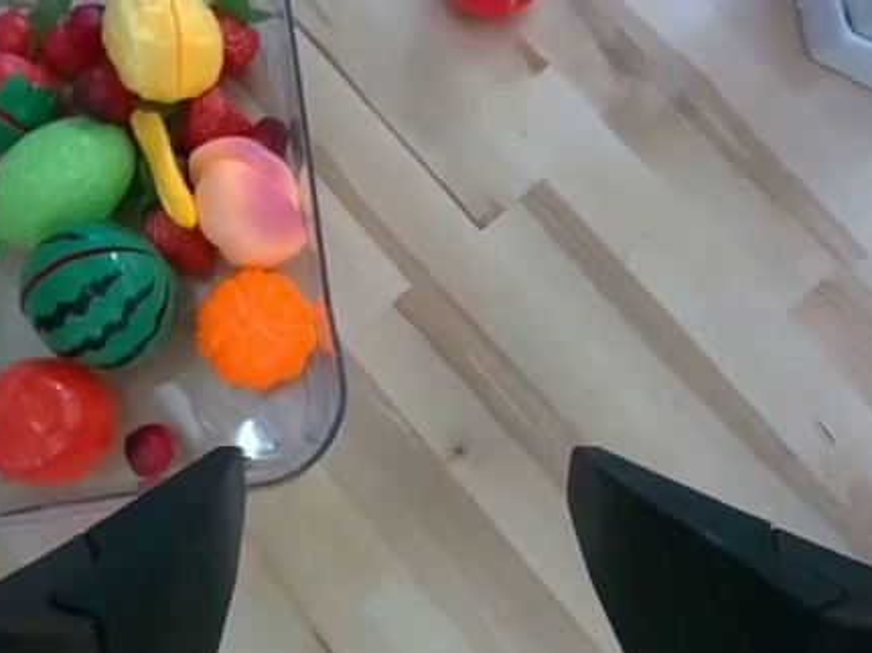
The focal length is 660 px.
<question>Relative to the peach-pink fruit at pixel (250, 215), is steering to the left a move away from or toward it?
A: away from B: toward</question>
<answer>B</answer>
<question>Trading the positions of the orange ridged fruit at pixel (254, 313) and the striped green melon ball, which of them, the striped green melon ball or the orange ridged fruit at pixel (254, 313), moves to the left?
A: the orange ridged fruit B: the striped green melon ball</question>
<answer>A</answer>
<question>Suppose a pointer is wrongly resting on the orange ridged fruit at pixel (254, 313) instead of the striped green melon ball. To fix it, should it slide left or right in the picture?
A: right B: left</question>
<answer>B</answer>
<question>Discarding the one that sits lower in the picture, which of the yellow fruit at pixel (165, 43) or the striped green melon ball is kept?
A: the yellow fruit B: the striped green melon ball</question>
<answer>A</answer>
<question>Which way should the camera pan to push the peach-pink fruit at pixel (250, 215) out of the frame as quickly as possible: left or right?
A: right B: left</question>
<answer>A</answer>
